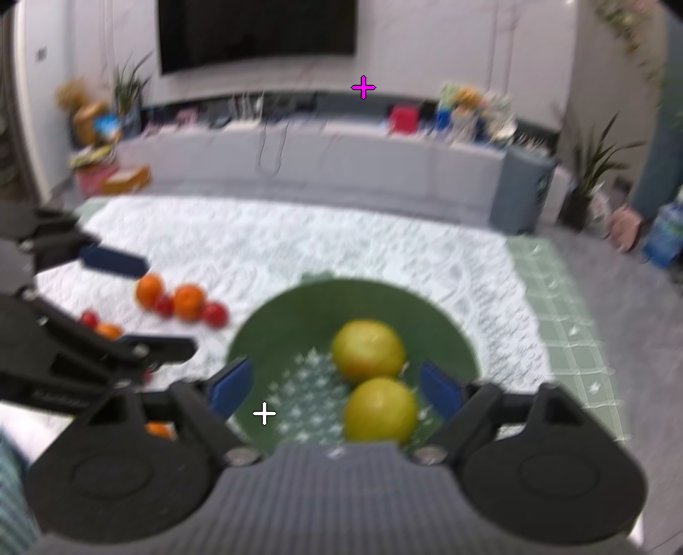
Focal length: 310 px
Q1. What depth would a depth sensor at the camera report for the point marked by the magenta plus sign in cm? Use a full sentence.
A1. The image puts the point marked by the magenta plus sign at a depth of 147.2 cm.

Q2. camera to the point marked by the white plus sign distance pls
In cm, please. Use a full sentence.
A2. From the viewpoint of this photo, the point marked by the white plus sign is 26.3 cm away.

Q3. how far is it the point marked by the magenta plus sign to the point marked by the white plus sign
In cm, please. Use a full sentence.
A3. The distance from the point marked by the magenta plus sign to the point marked by the white plus sign is 170.3 cm.

